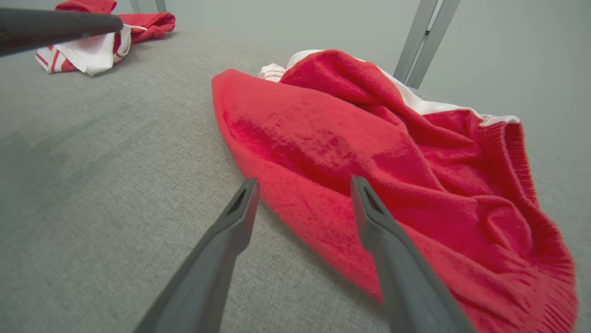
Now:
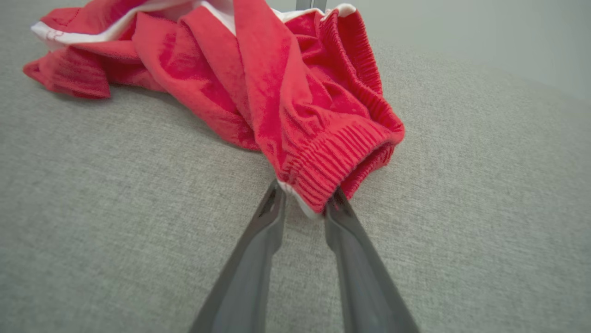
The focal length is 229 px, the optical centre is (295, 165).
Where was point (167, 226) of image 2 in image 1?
[348, 313]
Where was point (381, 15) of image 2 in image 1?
[487, 86]
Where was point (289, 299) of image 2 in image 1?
out of view
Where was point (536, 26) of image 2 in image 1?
out of view
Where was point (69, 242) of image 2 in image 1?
[266, 307]
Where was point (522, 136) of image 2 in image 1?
out of view
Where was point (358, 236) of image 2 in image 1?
on the gripper
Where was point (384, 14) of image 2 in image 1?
[491, 86]
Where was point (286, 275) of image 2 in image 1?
out of view
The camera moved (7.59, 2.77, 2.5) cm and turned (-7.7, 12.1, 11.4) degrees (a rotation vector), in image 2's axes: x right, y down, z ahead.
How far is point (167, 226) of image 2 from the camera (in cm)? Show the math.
In image 1: (348, 313)
Lens distortion: small
With the camera's turn undone = (348, 313) rotated by (7.7, -12.1, -11.4) degrees = (319, 261)
Disparity in x = 319 - 167 = 152 px
Pixels from centre = 319 - 295 = 24 px
Depth = (focal length × move right - pixels from centre × move ahead) / disparity = (229 × 7.59 - 24 × 2.5) / 152 = (1738.11 - 60) / 152 = 1678.11 / 152 = 11.0 cm
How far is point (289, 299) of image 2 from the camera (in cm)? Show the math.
In image 1: out of view, so can't triangulate
Depth ≈ 9.8 cm
